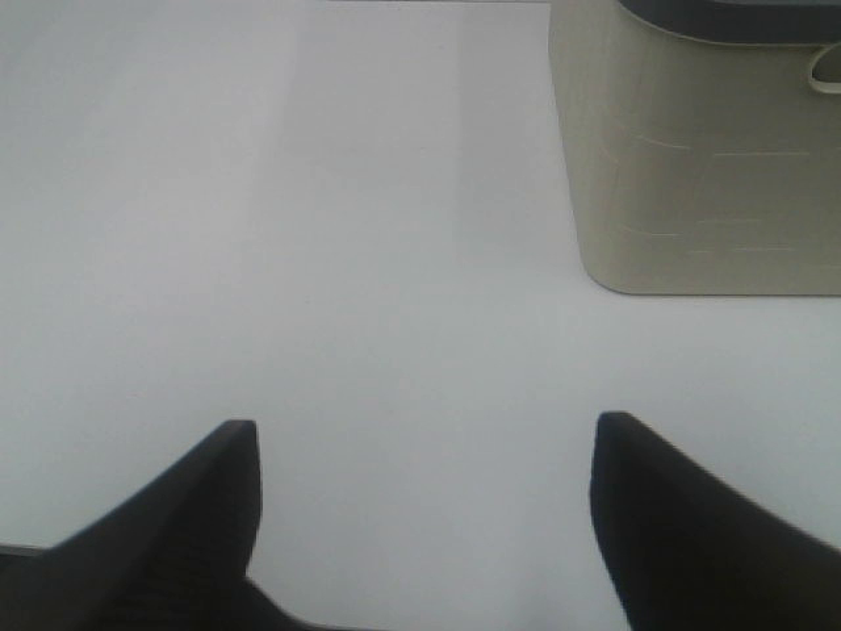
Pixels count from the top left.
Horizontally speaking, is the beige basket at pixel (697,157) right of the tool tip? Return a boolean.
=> true
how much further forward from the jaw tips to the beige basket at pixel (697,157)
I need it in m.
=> about 0.228m
